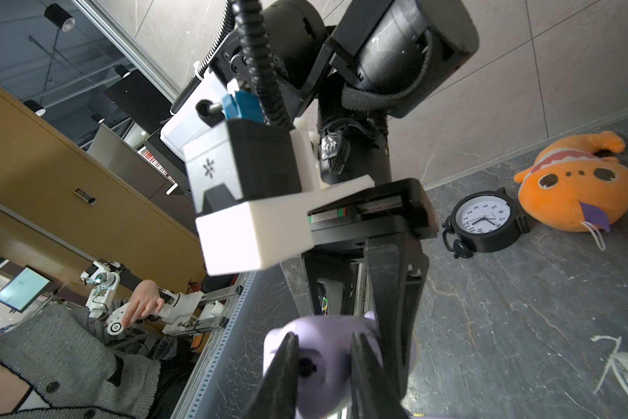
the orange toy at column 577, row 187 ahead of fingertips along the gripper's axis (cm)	23.2
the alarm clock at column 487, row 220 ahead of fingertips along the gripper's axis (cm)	30.7
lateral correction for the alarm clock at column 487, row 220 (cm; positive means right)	28.1
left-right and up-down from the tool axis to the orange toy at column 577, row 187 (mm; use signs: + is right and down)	328, 32
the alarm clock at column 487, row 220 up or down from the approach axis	down
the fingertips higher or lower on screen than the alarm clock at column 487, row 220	lower
